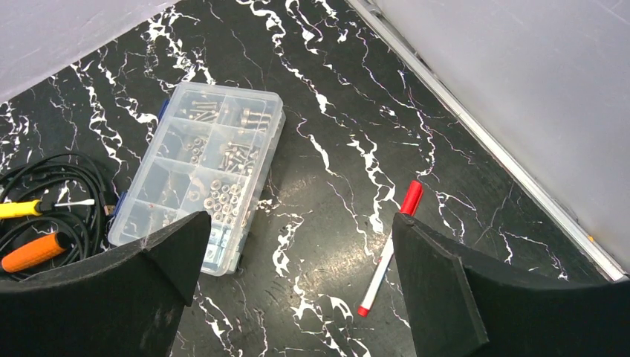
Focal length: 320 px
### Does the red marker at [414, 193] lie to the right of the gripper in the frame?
yes

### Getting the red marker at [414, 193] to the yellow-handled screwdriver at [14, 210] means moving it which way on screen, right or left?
left

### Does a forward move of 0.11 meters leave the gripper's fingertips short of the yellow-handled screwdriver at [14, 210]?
yes

